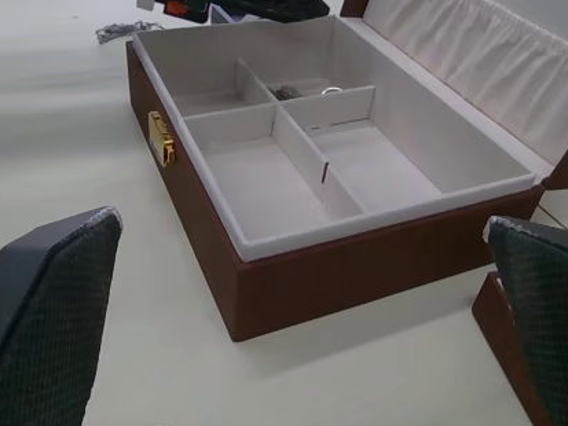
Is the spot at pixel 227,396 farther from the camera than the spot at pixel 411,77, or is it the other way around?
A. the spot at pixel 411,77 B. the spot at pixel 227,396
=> A
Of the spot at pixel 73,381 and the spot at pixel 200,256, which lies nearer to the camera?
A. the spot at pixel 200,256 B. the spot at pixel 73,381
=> B
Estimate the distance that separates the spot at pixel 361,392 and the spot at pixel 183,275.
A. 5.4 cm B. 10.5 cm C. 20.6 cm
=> B
